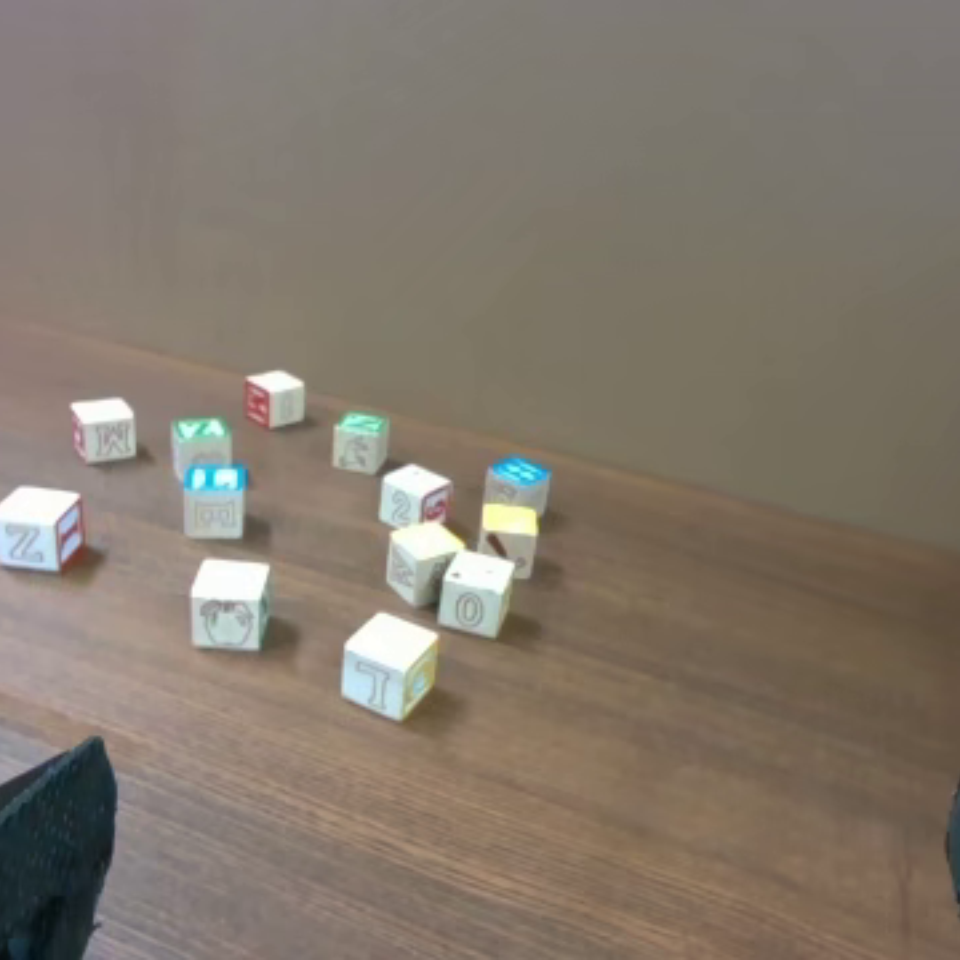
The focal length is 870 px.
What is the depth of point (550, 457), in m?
0.641
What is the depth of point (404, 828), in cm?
31.7
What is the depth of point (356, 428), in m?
0.562
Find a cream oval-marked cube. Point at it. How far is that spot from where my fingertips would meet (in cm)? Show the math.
Where the fingertips would meet: at (531, 795), depth ≈ 9.5 cm
Cream oval-marked cube: at (385, 670), depth ≈ 35.7 cm
Forward = object depth - fingertip depth = 35.7 - 9.5 = 26.2 cm
Right of the fingertips ≈ -6.1 cm
Down from the fingertips ≈ 4.5 cm
Straight-line distance = √(forward² + right² + down²) = √(26.2² + (-6.1)² + 4.5²) = 27.3 cm
